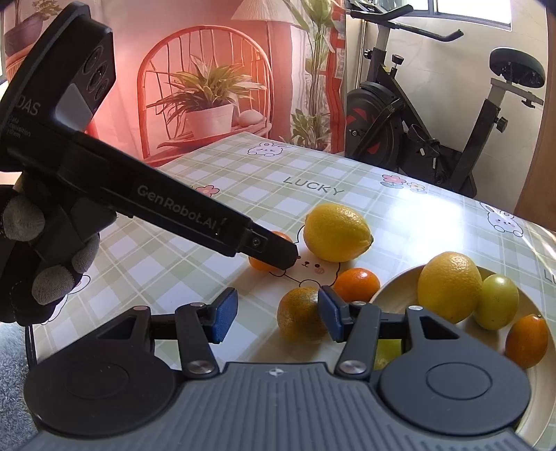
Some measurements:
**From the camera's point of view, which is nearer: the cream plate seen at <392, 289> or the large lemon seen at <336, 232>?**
The nearer one is the cream plate.

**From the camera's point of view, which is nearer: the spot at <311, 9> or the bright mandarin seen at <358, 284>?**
The nearer one is the bright mandarin seen at <358, 284>.

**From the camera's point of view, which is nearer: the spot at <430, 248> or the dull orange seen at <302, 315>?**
The nearer one is the dull orange seen at <302, 315>.

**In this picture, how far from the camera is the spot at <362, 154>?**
The camera is 1203 millimeters from the spot at <362, 154>.

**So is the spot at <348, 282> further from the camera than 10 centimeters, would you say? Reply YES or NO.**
YES

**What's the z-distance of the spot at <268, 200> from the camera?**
I'd say 346 millimeters.

